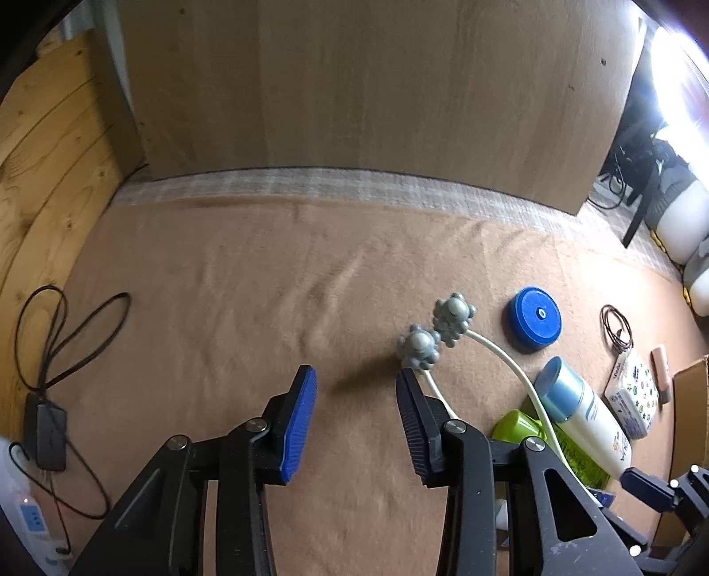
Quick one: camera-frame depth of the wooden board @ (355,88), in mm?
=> 172 mm.
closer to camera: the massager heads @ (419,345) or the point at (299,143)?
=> The massager heads @ (419,345).
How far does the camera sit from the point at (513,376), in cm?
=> 16.3 cm.
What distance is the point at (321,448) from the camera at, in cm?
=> 14.0 cm.
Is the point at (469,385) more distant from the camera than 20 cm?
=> No.
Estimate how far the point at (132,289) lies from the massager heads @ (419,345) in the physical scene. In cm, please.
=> 23.1 cm.
